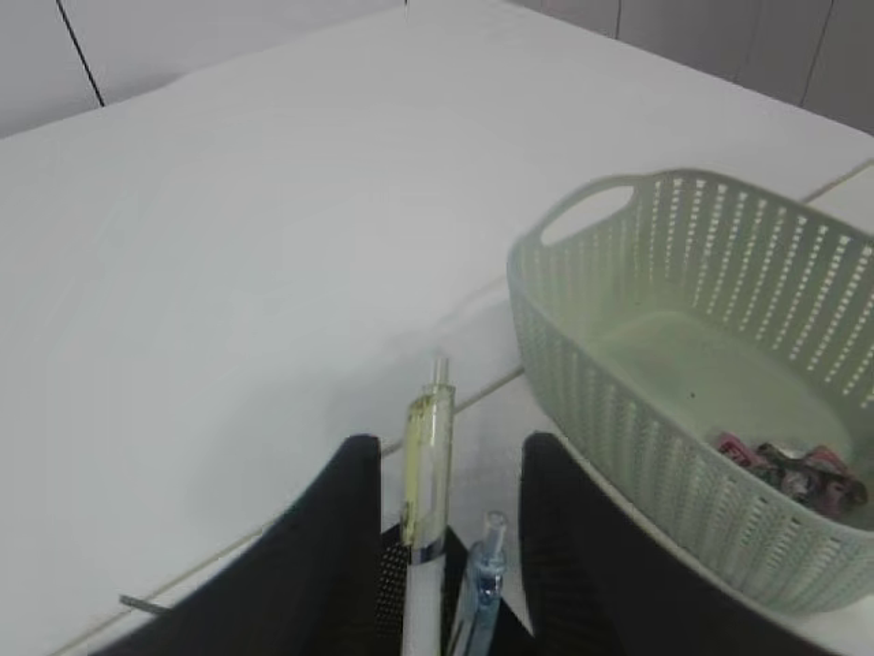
Q: Would the gripper have to move left or right to meet the basket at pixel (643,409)?
A: right
Q: distance left right from fingers to the blue pen? [cm]
A: right: 1.0
Q: From the fingertips, how far forward (along the gripper axis) is the basket? [cm]
A: 13.1
Q: Would a 3 cm advance of the TCP along its approach vector fall short of the blue pen? True or false?
A: True.
